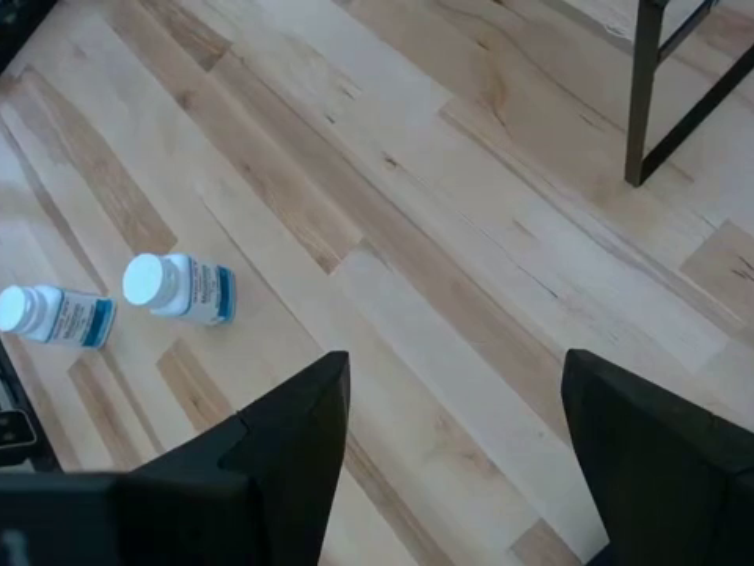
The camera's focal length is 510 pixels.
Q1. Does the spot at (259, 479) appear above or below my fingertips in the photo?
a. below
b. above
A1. a.

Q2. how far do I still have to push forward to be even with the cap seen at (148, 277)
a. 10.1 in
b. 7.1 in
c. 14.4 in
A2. a.

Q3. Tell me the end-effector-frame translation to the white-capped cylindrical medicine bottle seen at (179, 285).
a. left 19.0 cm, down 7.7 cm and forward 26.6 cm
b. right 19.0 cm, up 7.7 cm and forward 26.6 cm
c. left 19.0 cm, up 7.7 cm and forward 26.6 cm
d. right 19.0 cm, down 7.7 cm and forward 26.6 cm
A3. a.

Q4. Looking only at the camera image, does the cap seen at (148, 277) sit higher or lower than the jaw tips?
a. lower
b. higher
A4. b.

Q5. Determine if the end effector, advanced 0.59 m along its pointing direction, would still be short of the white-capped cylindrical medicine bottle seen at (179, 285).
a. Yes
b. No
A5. b.

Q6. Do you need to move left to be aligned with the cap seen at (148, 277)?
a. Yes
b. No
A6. a.

